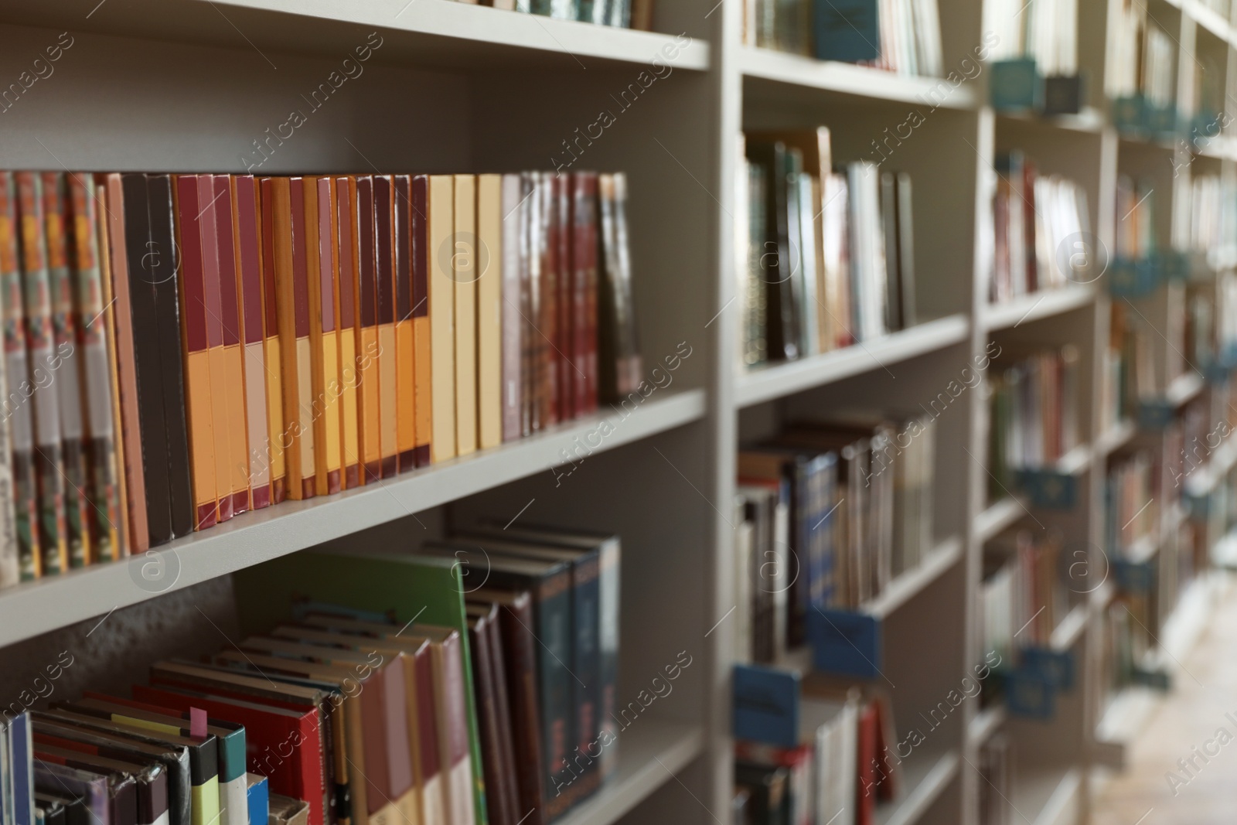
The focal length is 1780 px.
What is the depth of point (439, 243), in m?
1.21
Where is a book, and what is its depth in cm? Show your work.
Location: (42, 376)
Opposite edges: (28, 172), (53, 573)
Apparent span = sqrt((53 - 28)^2 + (573 - 172)^2) = 402 px
Real span ≈ 21.6 cm
Depth = focal length * real span / apparent span = 1780 * 21.6 / 402 = 95.6 cm
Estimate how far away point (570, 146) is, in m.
1.50
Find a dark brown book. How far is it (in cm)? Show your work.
Location: (171, 350)
Opposite edges: (158, 175), (183, 533)
Apparent span = sqrt((183 - 158)^2 + (533 - 175)^2) = 359 px
Real span ≈ 20.6 cm
Depth = focal length * real span / apparent span = 1780 * 20.6 / 359 = 102.1 cm
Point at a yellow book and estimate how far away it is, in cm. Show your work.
Location: (348, 325)
Opposite edges: (345, 177), (348, 489)
Apparent span = sqrt((348 - 345)^2 + (489 - 177)^2) = 312 px
Real span ≈ 19.9 cm
Depth = focal length * real span / apparent span = 1780 * 19.9 / 312 = 113.5 cm
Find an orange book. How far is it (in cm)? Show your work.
Location: (195, 352)
Opposite edges: (185, 175), (206, 526)
Apparent span = sqrt((206 - 185)^2 + (526 - 175)^2) = 352 px
Real span ≈ 20.5 cm
Depth = focal length * real span / apparent span = 1780 * 20.5 / 352 = 103.7 cm
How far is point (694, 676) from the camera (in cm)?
154.1
